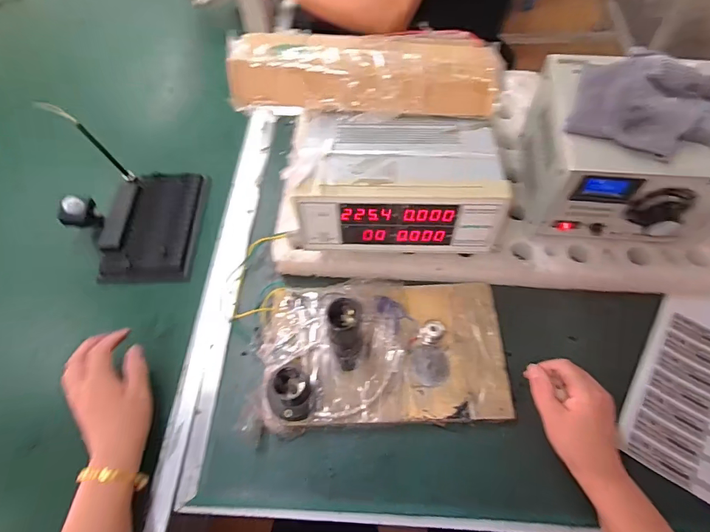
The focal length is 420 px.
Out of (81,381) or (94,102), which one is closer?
(81,381)

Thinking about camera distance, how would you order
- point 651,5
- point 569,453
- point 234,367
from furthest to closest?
1. point 651,5
2. point 234,367
3. point 569,453

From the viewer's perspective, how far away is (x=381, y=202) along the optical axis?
0.418 metres

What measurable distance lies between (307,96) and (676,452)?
55.4 cm

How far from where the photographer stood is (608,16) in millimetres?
1790

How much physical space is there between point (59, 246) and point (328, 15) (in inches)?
38.26

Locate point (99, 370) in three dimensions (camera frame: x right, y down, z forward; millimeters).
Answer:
(-276, 114, 452)

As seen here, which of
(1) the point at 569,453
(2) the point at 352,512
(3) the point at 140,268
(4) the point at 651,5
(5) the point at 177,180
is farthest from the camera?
(4) the point at 651,5

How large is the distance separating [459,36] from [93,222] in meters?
0.548

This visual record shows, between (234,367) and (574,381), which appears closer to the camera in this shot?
(574,381)

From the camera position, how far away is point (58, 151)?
1.350 meters

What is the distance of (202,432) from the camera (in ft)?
1.498

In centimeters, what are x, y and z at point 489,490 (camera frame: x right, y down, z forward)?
(14.3, 24.0, 43.2)

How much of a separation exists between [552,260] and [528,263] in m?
0.030

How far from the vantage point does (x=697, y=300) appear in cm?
49.6

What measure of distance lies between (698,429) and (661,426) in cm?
3.8

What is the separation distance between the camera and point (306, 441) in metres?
0.448

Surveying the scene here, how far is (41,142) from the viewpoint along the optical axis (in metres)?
1.309

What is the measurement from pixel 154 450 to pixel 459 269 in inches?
16.24

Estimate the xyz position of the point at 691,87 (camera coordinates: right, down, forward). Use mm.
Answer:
(341, -181, 429)

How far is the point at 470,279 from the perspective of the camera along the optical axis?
514 mm

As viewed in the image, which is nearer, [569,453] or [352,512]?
[569,453]

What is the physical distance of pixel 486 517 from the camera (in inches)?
16.73
